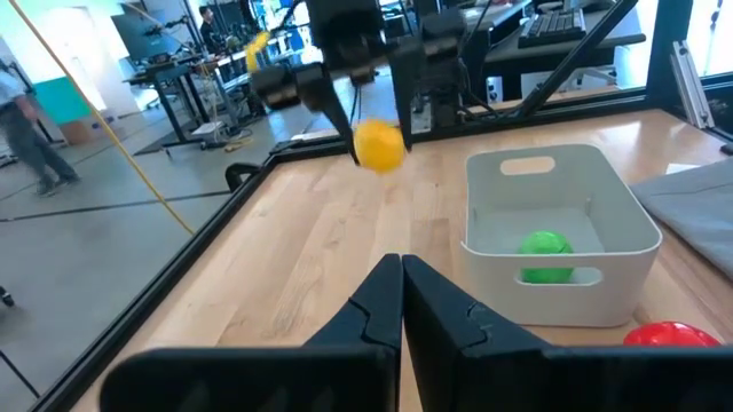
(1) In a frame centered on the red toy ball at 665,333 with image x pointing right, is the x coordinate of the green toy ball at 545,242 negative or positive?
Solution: negative
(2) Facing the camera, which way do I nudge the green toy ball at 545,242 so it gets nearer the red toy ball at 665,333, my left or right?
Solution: left
